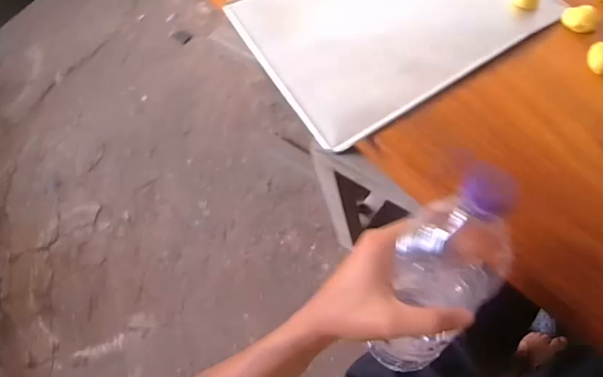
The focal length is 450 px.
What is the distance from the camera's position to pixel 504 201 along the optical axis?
42.6 centimetres

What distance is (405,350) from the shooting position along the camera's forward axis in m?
0.36

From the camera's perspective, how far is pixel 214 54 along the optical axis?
1.82 m

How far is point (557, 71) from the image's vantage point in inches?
19.97

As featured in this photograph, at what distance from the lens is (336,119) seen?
51.8 cm

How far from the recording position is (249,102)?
1.62m

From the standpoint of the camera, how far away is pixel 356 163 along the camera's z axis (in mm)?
782

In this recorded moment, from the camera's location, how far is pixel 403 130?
502 mm

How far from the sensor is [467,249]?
0.34 meters
